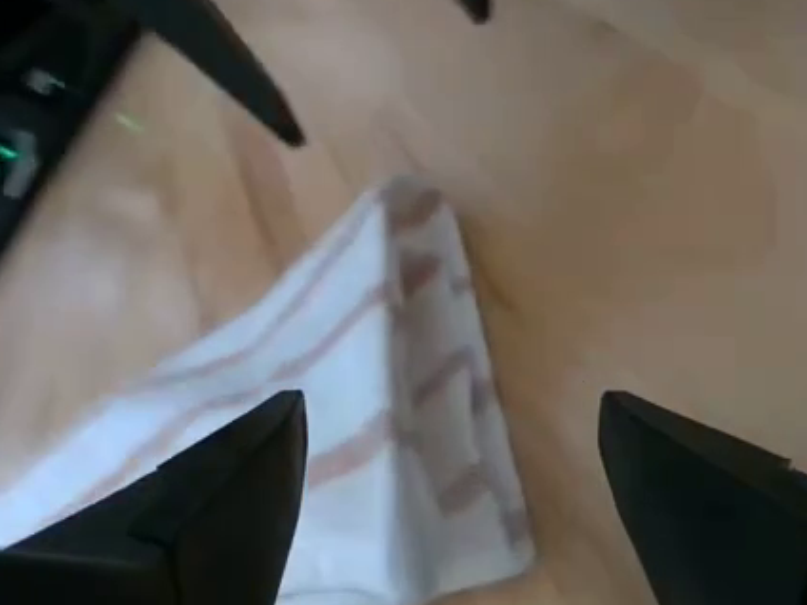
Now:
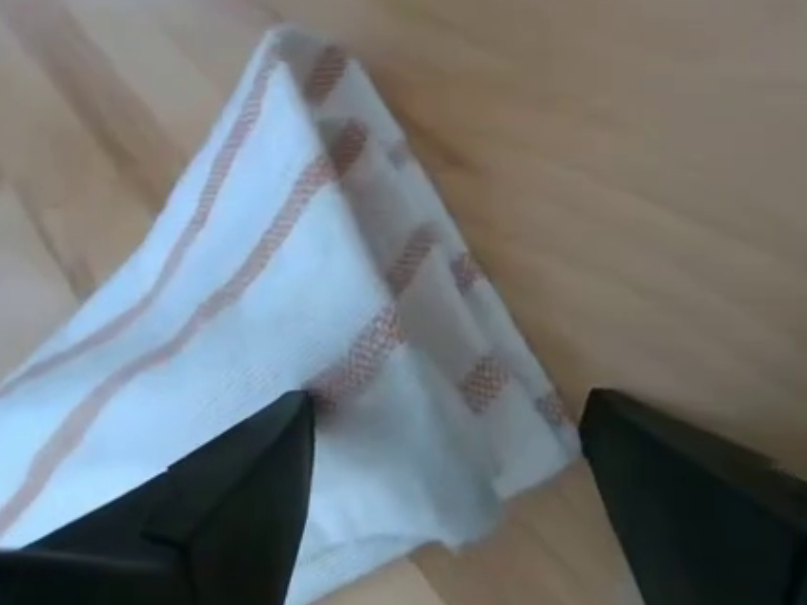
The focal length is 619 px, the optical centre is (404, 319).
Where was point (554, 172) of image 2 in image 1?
[573, 336]
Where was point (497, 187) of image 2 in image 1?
[529, 335]
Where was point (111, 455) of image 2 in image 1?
hidden
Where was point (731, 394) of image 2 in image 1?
hidden
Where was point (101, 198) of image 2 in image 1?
[245, 257]
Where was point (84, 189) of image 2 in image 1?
[235, 246]
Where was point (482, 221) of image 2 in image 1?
[511, 359]
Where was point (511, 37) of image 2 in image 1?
[569, 222]
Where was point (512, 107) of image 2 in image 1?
[556, 276]
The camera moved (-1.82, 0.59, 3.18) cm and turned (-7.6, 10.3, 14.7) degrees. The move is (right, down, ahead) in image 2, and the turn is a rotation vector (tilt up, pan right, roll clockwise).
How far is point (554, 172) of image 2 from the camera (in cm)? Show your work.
Same point in image 1: (573, 336)
Lens distortion: small
With the camera's turn undone = (573, 336) rotated by (7.6, -10.3, -14.7) degrees = (448, 227)
Parallax in x = 448 - 554 = -106 px
Pixels from centre = 448 - 404 = 44 px
Depth = (focal length * move right - pixels from centre * move ahead) / parallax = (619 * (-1.82) - 44 * 3.18) / (-106) = (-1126.58 - 139.92) / (-106) = -1266.5 / (-106) = 11.9 cm
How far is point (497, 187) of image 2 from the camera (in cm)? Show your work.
Same point in image 1: (529, 335)
Lens distortion: small
With the camera's turn undone = (529, 335) rotated by (7.6, -10.3, -14.7) degrees = (407, 236)
Parallax in x = 407 - 497 = -90 px
Pixels from centre = 407 - 404 = 3 px
Depth = (focal length * move right - pixels from centre * move ahead) / parallax = (619 * (-1.82) - 3 * 3.18) / (-90) = (-1126.58 - 9.54) / (-90) = -1136.12 / (-90) = 12.6 cm
